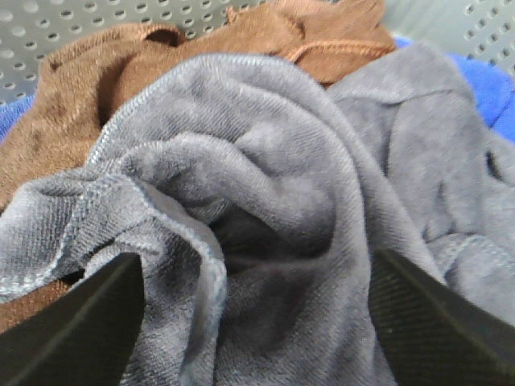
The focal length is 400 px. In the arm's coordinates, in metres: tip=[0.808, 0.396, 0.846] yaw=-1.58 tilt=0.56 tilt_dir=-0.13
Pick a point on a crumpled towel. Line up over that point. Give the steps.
Crumpled towel: at (265, 202)
Going straight down, the gripper lands at: (247, 273)
Error right in the picture ≈ 0.007 m
Error up in the picture ≈ 0.028 m
Picture right, in the arm's axes = (cos(yaw), sin(yaw)) = (cos(-1.58), sin(-1.58)) = (-0.009, -1.000)
Picture up, in the arm's axes = (-sin(yaw), cos(yaw)) = (1.000, -0.009)
Move = error right × picture right + error up × picture up = 0.007 × (-0.009, -1.000) + 0.028 × (1.000, -0.009) = (0.028, -0.007) m
New position = tip + move = (0.808, 0.396) + (0.028, -0.007) = (0.836, 0.389) m
Length of the move = √(0.028² + (-0.007)²) = 0.029 m
Lined up before moving (within 0.02 m)? 0.029 ≥ 0.02, so no
